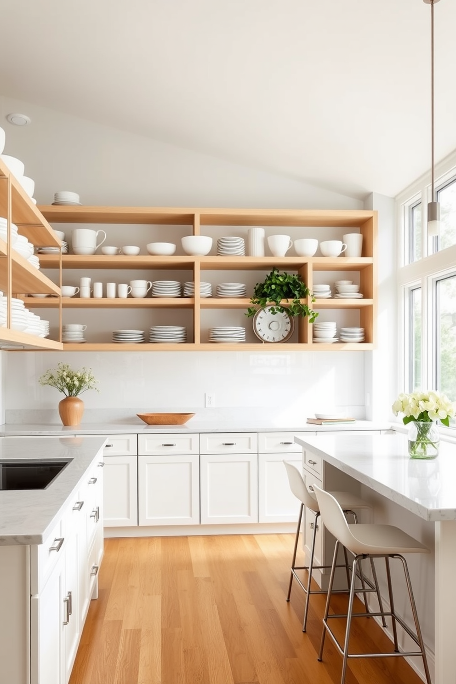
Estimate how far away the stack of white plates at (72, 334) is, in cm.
464.8
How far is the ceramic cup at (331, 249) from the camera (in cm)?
485.5
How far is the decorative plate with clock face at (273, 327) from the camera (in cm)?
496.5
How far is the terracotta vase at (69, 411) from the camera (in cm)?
460.5
